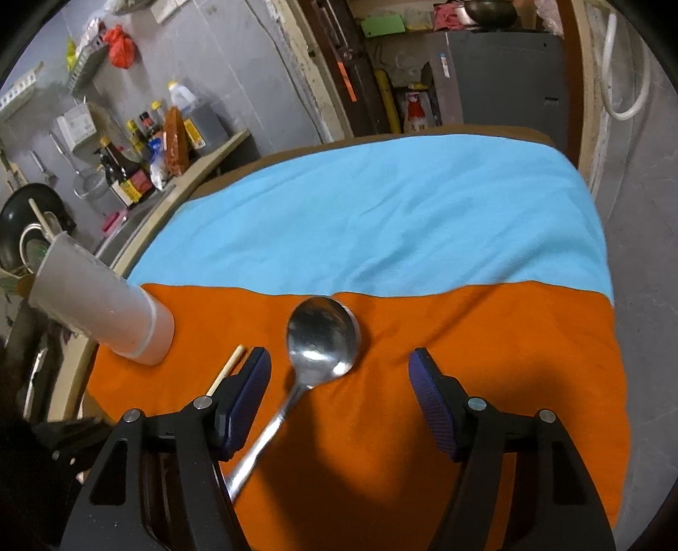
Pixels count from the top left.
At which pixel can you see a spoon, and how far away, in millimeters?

(318, 343), 124 millimeters

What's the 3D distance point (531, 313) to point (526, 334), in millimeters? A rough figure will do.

Close to 12 millimeters.

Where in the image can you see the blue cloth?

(382, 221)

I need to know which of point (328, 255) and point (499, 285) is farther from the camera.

Point (328, 255) is farther.

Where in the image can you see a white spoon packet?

I don't see any white spoon packet in this image.

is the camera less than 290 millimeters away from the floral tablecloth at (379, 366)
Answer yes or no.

There isn't a floral tablecloth in this view.

